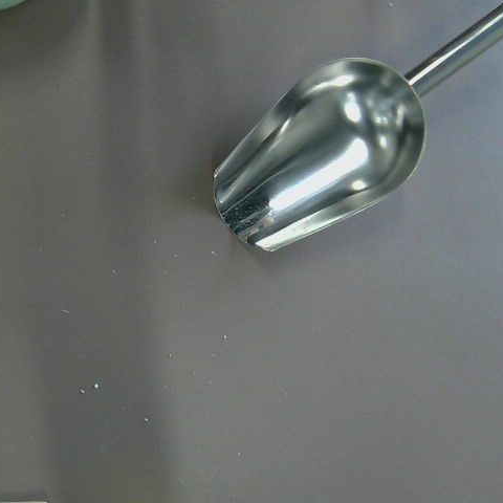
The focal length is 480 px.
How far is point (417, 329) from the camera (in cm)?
35.4
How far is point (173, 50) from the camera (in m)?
0.359
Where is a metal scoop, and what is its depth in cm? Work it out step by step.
Pixel: (340, 141)
Edge pixels: (330, 62), (420, 156)
Size in pixels = sqrt((420 - 330)^2 + (156 - 62)^2) = 130 px
Physical size: about 8.7 cm
Distance from the camera = focal length * physical size / size in pixels = 480 * 8.7 / 130 = 32.1 cm
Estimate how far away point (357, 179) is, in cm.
33.5
